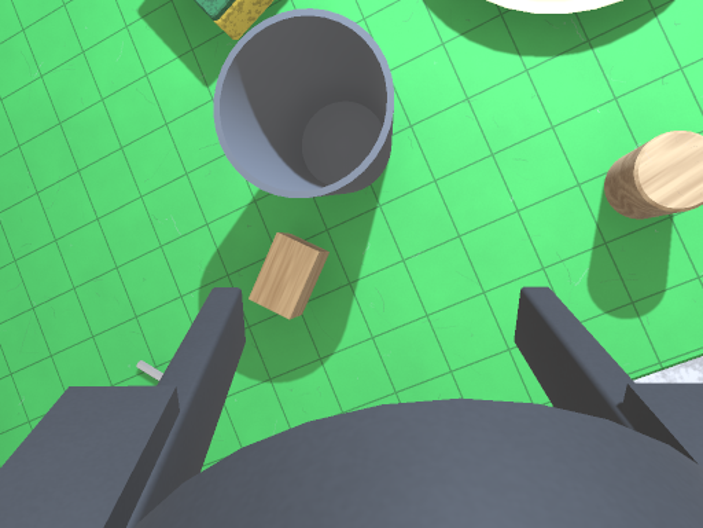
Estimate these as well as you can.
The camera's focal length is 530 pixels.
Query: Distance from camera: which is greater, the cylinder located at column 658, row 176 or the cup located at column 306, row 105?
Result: The cup, it's more distant.
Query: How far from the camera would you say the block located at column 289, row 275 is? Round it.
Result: 29 centimeters or so.
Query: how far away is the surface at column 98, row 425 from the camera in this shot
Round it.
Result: I'd say 8 centimeters.
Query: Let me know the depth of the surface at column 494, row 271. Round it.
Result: Roughly 29 centimeters.
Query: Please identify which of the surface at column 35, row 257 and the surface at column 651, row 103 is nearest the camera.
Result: The nearer one is the surface at column 651, row 103.
